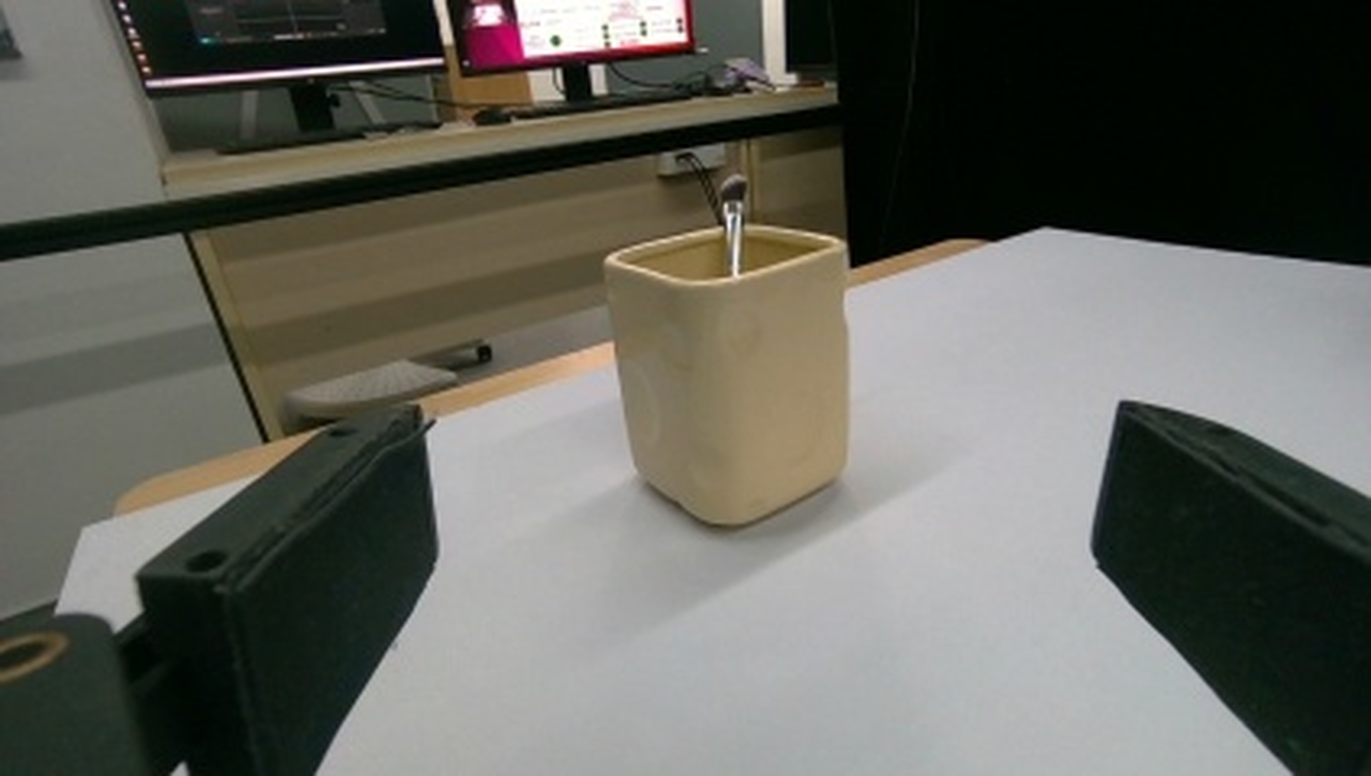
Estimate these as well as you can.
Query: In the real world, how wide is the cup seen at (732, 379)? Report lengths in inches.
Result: 3.9 inches
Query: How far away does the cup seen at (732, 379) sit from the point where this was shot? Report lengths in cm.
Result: 26.4 centimetres
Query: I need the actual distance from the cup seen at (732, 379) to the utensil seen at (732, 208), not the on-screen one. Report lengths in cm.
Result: 10.3 centimetres
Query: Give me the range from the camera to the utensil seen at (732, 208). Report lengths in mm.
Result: 328 millimetres
